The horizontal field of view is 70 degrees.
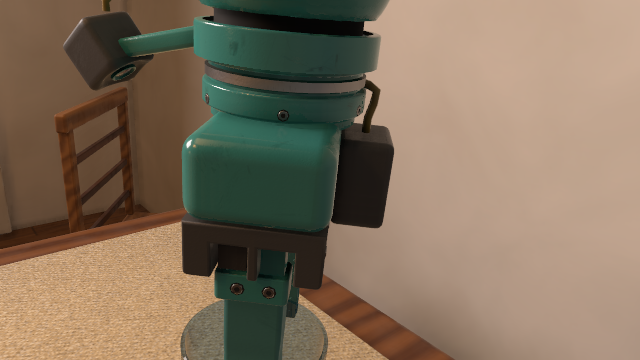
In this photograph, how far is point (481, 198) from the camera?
1.10 m

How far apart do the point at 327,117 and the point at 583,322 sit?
3.414 ft

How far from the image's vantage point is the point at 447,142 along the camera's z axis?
114.7cm

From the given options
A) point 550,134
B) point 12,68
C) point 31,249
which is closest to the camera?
point 31,249

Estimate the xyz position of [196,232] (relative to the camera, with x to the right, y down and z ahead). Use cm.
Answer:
(-3.9, 1.7, 14.4)

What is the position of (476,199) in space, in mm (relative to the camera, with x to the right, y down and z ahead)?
(381, 47, 1114)

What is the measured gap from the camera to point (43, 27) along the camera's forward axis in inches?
90.34

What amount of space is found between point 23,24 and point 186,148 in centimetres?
263.9

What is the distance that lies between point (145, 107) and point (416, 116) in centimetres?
186.0

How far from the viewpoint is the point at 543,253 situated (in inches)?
39.88

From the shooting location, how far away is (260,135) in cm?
14.0

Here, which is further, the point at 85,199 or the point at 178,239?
the point at 85,199

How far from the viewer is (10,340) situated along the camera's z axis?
625mm

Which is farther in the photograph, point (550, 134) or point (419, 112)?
point (419, 112)

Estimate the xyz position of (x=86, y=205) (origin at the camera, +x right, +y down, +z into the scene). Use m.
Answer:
(-1.374, 0.150, 2.693)

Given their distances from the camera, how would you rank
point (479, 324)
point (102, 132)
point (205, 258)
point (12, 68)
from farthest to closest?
point (102, 132) → point (12, 68) → point (479, 324) → point (205, 258)

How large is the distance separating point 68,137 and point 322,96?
120.6cm

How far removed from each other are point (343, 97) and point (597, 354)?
106.5cm

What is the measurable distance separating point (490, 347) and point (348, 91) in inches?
46.17

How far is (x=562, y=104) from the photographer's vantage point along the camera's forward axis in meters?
0.93

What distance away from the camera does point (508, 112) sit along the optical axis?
1.02m

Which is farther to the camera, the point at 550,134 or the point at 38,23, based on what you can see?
the point at 38,23

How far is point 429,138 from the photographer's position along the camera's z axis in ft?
3.89
